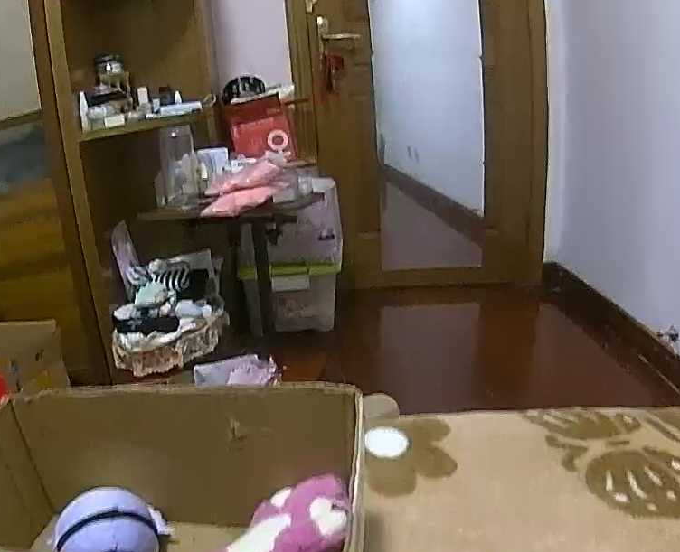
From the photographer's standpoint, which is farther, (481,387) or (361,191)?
(361,191)

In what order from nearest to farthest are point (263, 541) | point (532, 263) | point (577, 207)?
1. point (263, 541)
2. point (577, 207)
3. point (532, 263)

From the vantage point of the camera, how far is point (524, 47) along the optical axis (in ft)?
6.171

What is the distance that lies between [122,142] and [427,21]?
1.140 m

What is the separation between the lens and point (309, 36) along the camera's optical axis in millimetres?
1782

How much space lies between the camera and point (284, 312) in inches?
64.91

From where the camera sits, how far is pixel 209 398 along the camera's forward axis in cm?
32.2

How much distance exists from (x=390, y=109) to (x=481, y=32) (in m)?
0.461

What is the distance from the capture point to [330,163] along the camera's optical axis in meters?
1.924

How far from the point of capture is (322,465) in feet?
1.076

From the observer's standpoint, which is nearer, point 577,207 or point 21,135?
point 21,135

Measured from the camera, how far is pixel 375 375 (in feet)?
4.959

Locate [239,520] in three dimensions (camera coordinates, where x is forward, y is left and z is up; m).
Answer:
(0.348, 0.067, -0.165)

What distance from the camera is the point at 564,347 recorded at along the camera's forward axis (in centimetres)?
168.6

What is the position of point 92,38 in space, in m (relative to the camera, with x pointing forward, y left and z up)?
(1.321, 0.626, 0.685)

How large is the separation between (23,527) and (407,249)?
1.881 metres

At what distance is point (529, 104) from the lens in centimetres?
194.7

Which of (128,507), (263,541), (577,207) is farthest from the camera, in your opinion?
(577,207)

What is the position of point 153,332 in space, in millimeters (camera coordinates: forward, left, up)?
(1276, 443, -125)

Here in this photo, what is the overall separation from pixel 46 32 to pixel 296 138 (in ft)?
2.959

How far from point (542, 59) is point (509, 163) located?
1.426 feet

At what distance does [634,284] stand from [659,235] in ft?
0.697
